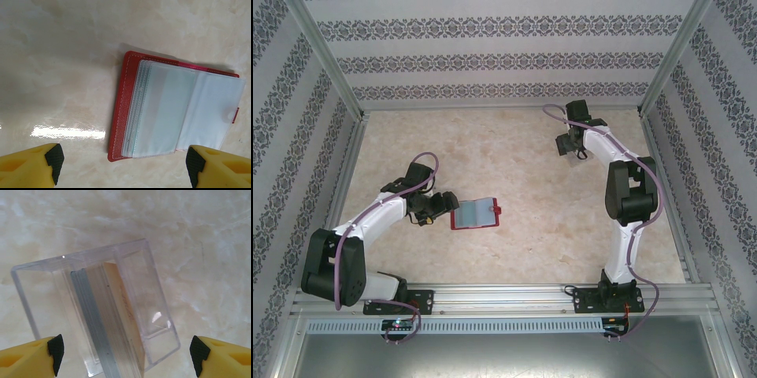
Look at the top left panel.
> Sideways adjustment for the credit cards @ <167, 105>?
right 4.1 cm
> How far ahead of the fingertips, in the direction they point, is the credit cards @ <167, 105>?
about 6.0 cm
